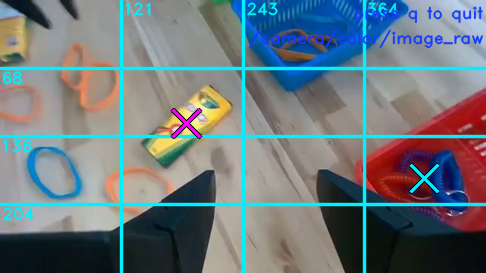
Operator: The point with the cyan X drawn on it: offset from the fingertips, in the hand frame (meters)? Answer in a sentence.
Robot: Move the gripper 0.159 metres right, 0.065 metres down and 0.109 metres forward.
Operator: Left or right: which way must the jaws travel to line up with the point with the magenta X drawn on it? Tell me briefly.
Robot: Hmm, left.
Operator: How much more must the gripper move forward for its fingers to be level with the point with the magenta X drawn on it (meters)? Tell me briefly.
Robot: Estimated 0.153 metres.
